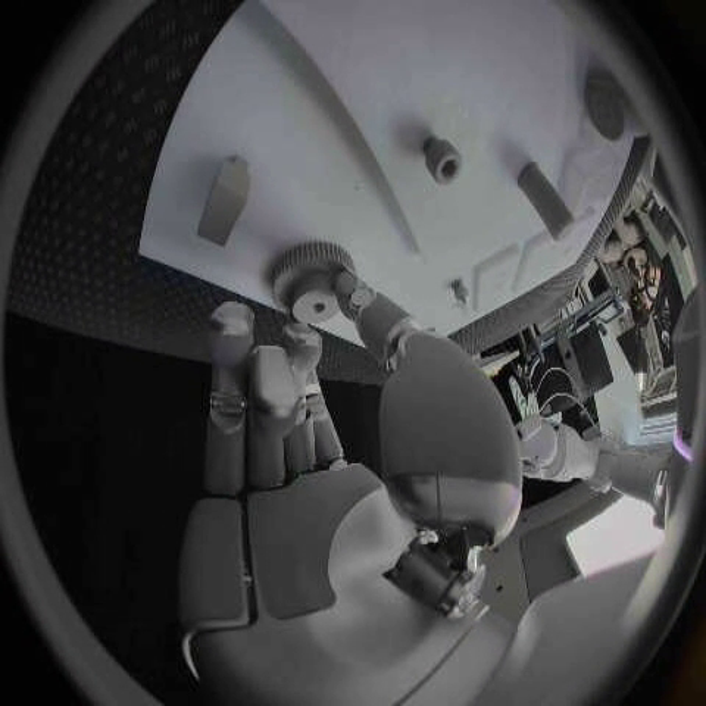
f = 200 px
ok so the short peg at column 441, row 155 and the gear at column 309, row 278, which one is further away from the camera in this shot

gear

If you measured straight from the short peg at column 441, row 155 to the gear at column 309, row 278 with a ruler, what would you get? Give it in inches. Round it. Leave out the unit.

3

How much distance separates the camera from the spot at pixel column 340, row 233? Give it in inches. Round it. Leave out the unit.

4

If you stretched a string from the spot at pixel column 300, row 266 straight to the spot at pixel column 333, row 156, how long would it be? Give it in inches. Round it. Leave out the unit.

2

